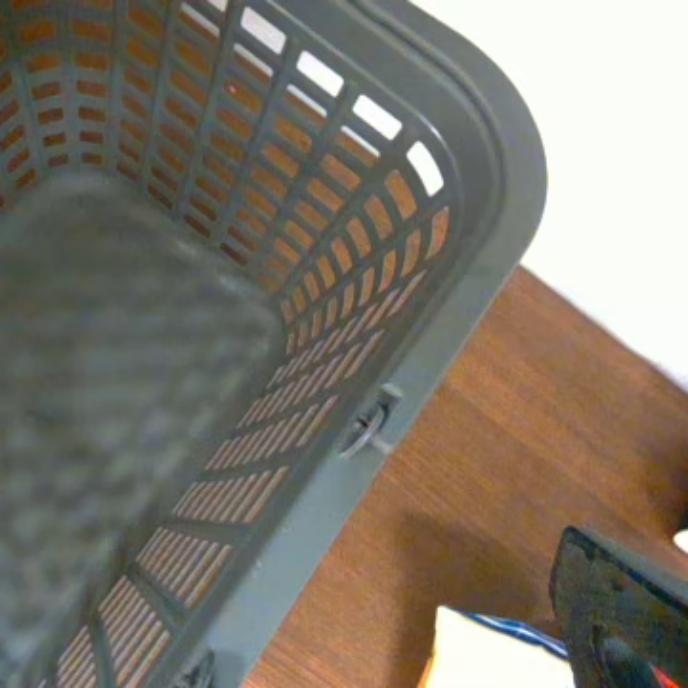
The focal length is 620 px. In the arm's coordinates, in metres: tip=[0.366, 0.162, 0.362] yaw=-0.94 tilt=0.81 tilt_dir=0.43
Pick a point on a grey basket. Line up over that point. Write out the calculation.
Grey basket: pixel (125, 228)
Where the gripper would land: (149, 559)
Offset right in the image ≈ -0.029 m
Offset up in the image ≈ 0.245 m
Image right, in the arm's axes = (cos(yaw), sin(yaw)) = (cos(-0.94), sin(-0.94)) = (0.590, -0.808)
Image up, in the arm's axes = (-sin(yaw), cos(yaw)) = (0.808, 0.590)
Move = offset right × image right + offset up × image up = -0.029 × (0.590, -0.808) + 0.245 × (0.808, 0.590) = (0.181, 0.168) m
New position = tip + move = (0.366, 0.162) + (0.181, 0.168) = (0.547, 0.330) m
Length of the move = √(0.181² + 0.168²) = 0.247 m
Lined up already (within 0.02 m)? 0.247 ≥ 0.02, so no
